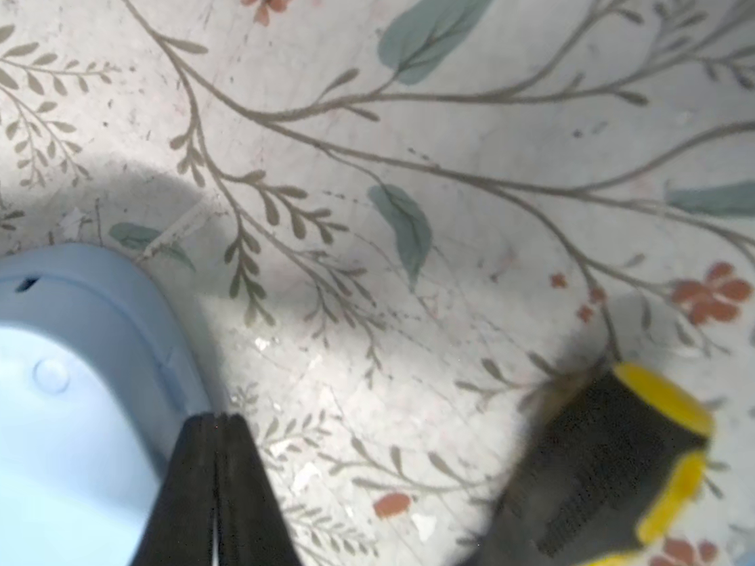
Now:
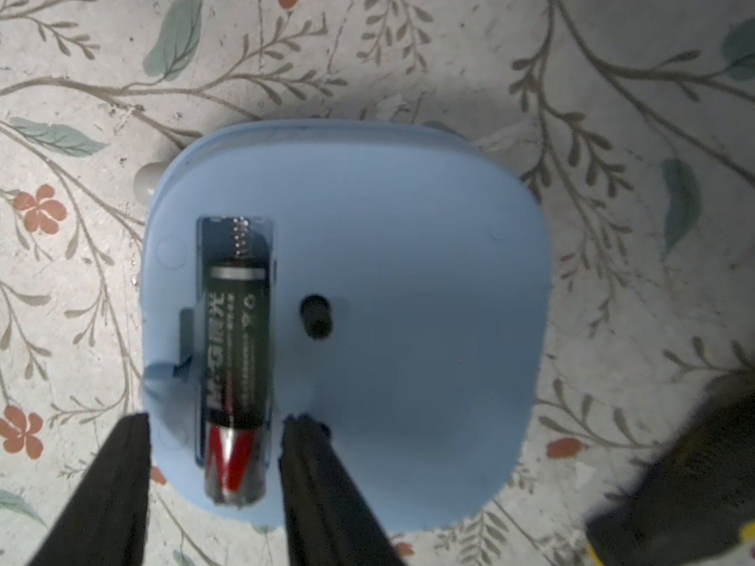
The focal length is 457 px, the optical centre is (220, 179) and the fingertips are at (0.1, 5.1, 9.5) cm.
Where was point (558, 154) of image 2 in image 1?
[255, 217]
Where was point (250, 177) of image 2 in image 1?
out of view
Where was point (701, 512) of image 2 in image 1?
[523, 563]
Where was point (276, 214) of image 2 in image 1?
out of view
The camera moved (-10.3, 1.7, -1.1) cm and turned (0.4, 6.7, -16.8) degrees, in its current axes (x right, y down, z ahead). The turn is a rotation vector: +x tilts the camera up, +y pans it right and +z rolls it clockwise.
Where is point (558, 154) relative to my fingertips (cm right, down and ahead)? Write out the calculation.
In image 1: (255, 217)
Lens distortion: small
With the camera's turn undone = (255, 217) rotated by (-0.4, -6.7, 16.8) degrees = (189, 221)
Shift in x = 189 - 558 = -369 px
Pixels from centre = 189 - 220 = -31 px
Depth = (focal length * move right - pixels from centre * move ahead) / shift = (457 * (-10.3) - (-31) * (-1.1)) / (-369) = (-4707.1 - 34.1) / (-369) = -4741.2 / (-369) = 12.8 cm
Right of the camera = (x - centre x) * depth / focal length = (558 - 220) * 12.8 / 457 = 9.5 cm
Down from the camera = (y - centre y) * depth / focal length = (154 - 179) * 12.8 / 457 = -0.7 cm
From the fingertips = (right, down, depth) - fingertips = (9.5, -0.7, 12.8) - (0.1, 5.1, 9.5) = (9.4, -5.8, 3.3) cm
Would the fingertips close on that exact spot? no
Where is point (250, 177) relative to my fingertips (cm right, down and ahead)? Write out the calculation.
In image 1: out of view, so can't triangulate
Depth by eye ~ 9.4 cm
Right of the camera = (x - centre x) * depth / focal length = (250 - 220) * 9.4 / 457 = 0.6 cm
Down from the camera = (y - centre y) * depth / focal length = (177 - 179) * 9.4 / 457 = 0.0 cm
From the fingertips = (right, down, depth) - fingertips = (0.6, 0.0, 9.4) - (0.1, 5.1, 9.5) = (0.5, -5.1, -0.1) cm
Would the fingertips close on that exact spot? no
